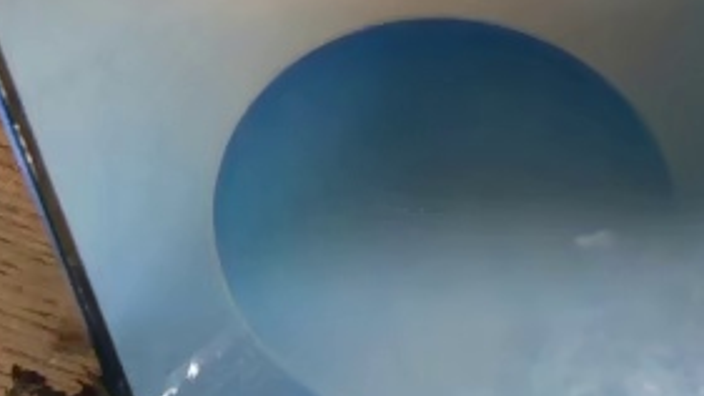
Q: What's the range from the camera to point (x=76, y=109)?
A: ~9.0 cm
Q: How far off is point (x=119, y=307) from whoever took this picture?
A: ~10.0 cm
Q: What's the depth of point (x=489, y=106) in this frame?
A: ~8.2 cm
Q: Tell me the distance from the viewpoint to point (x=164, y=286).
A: ~9.8 cm
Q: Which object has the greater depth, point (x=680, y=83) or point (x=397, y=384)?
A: Point (x=397, y=384)
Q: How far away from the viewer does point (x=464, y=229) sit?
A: ~8.9 cm
